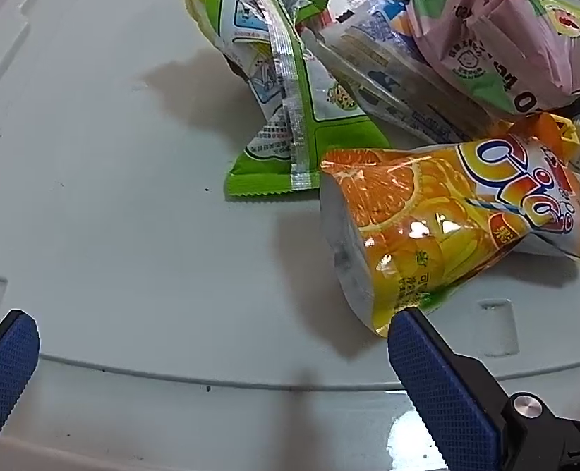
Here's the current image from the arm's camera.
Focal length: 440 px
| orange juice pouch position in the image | (x=445, y=217) |
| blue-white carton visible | no |
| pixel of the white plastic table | (x=85, y=231) |
